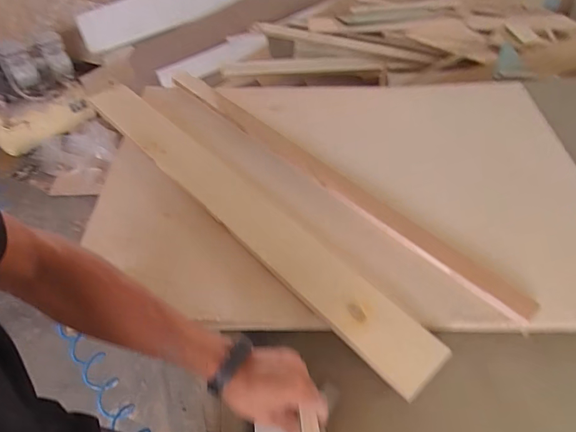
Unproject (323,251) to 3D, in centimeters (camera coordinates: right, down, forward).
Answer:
(5.7, 5.8, 65.7)

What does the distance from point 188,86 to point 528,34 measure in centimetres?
183.9

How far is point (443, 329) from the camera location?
61.7 cm

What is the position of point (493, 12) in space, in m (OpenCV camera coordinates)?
(1.118, -1.110, 2.354)

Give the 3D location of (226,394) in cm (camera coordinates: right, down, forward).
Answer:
(-6.8, 19.6, 43.6)

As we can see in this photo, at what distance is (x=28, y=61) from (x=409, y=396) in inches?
82.36

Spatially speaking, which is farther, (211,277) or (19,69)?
(19,69)

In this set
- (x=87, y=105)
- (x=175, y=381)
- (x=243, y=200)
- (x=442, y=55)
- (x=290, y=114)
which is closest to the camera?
(x=243, y=200)

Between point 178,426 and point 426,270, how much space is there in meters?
1.01

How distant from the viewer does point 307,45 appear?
1.88 metres

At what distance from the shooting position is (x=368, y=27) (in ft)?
6.88

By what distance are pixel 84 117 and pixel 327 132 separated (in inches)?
59.52

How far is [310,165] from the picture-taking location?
2.569 feet

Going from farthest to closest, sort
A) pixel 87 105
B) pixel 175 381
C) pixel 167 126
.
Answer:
pixel 87 105 > pixel 175 381 > pixel 167 126

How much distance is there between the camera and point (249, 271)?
0.64 meters

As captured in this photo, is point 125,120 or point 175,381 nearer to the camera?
point 125,120

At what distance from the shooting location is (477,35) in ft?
6.16

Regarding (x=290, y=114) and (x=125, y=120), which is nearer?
(x=125, y=120)

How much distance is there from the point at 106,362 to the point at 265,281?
38.28 inches

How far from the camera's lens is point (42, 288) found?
0.37 metres

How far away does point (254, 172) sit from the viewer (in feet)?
2.57

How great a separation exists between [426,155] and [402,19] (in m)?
1.33

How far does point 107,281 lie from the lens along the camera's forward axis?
40.5cm
